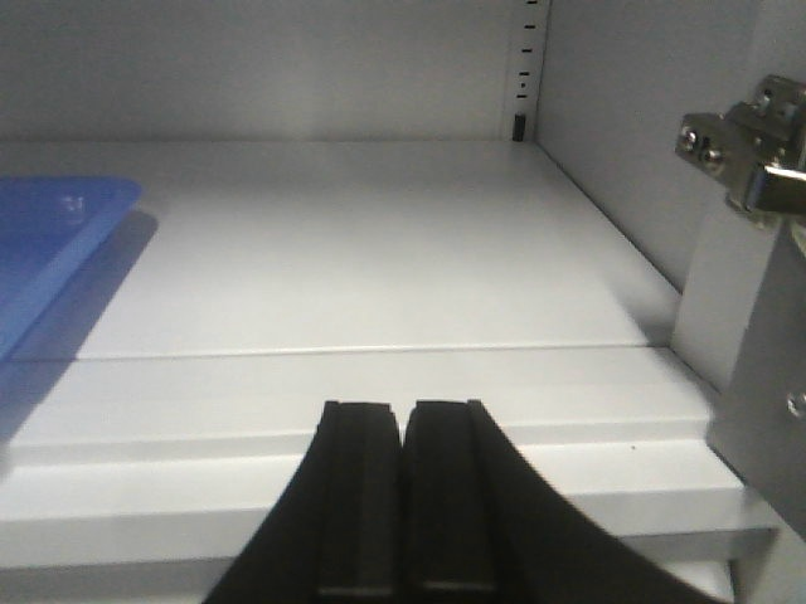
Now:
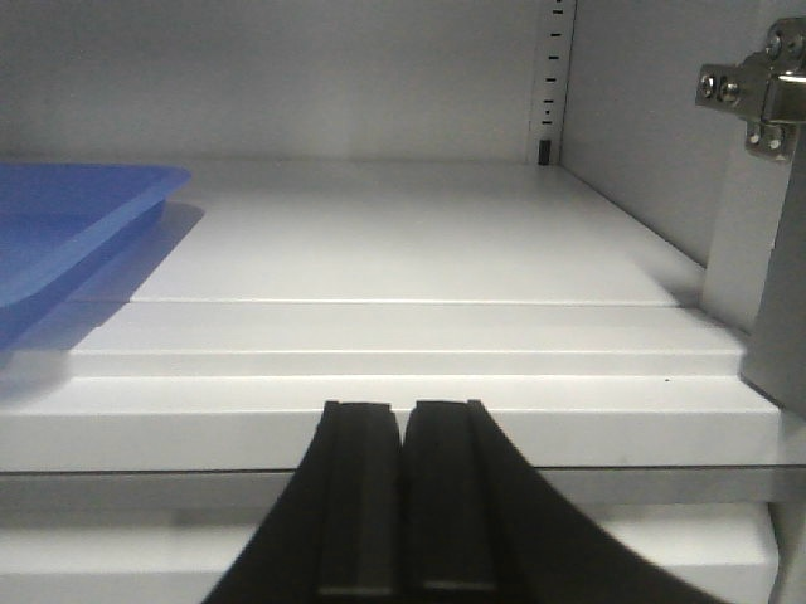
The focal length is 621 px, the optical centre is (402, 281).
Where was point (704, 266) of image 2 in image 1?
[678, 292]
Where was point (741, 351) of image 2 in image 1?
[709, 416]
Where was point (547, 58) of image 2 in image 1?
[523, 27]
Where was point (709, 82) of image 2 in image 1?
[691, 136]
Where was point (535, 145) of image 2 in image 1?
[510, 120]
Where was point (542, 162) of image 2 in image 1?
[516, 138]
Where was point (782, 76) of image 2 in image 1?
[768, 166]
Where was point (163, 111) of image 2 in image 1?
[108, 83]
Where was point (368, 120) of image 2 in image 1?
[332, 92]
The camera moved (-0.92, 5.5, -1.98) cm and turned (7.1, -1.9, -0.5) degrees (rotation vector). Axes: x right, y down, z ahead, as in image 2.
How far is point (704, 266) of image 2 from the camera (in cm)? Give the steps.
Same point in image 1: (678, 292)
Lens distortion: small
Corrected for the turn = (678, 292) rotated by (-7.1, 1.9, 0.5) degrees = (706, 373)
Parallax in y = 373 - 266 = 107 px
Pixels from centre = 373 - 281 = 92 px
Depth = (focal length · move down - pixels from centre · move ahead) / parallax = (621 · 5.5 - 92 · (-1.98)) / 107 = (3415.5 - (-182.16)) / 107 = 3597.66 / 107 = 33.6 cm
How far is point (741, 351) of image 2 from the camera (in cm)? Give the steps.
Same point in image 1: (709, 416)
Lens distortion: small
Corrected for the turn = (709, 416) rotated by (-7.1, 1.9, 0.5) degrees = (745, 505)
Parallax in y = 505 - 351 = 154 px
Pixels from centre = 505 - 281 = 224 px
Depth = (focal length · move down - pixels from centre · move ahead) / parallax = (621 · 5.5 - 224 · (-1.98)) / 154 = (3415.5 - (-443.52)) / 154 = 3859.02 / 154 = 25.1 cm
